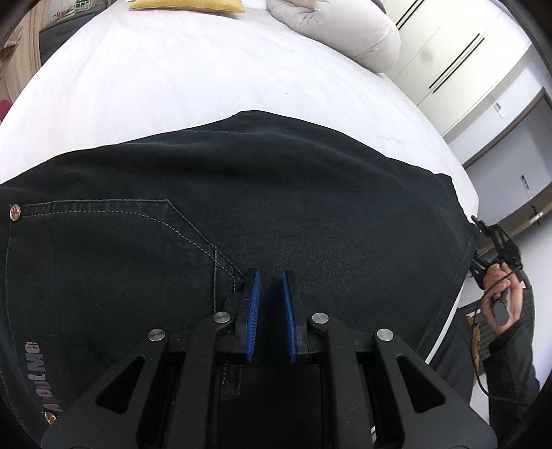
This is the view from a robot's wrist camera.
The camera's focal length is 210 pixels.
Input: how far apart the surface at (429, 155) and the surface at (118, 294)
Output: 768 mm
Input: i need the depth for the surface at (202, 338)
Output: 64 mm
Input: Give me the depth of the surface at (118, 294).
Output: 90 mm
Input: what depth is the surface at (187, 223) at
Output: 121 mm
Input: Let me know the depth of the surface at (367, 224).
Output: 176 mm
Input: how far away is the surface at (429, 155) from the camera in this shot
Output: 519 mm
